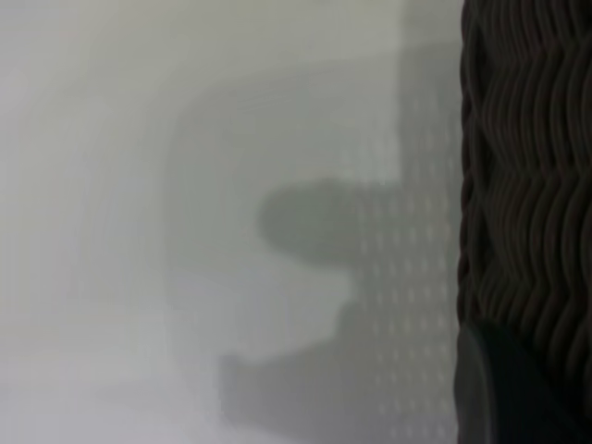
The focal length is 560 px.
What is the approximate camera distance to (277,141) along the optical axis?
9.07 inches

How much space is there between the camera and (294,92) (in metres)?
0.230

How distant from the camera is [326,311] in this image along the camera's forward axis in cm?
22.4

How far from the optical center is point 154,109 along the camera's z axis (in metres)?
0.238

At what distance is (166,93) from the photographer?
23.8 centimetres

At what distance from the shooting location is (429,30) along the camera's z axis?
22.3 centimetres

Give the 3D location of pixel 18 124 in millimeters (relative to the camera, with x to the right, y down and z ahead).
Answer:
(-122, -45, 246)

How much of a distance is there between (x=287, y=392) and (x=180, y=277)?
0.208ft

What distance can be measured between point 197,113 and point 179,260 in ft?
0.202

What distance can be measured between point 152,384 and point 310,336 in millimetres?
68

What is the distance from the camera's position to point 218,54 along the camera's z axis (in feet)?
0.773

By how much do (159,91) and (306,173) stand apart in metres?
0.072

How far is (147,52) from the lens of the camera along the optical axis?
24.0 centimetres

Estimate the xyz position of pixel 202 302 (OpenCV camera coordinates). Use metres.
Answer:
(-0.041, 0.030, 0.232)

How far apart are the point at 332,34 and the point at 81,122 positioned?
11.1cm

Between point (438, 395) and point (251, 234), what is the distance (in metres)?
0.096

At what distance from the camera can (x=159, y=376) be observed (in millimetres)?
233

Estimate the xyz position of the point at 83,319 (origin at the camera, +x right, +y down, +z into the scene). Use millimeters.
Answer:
(-91, 38, 238)
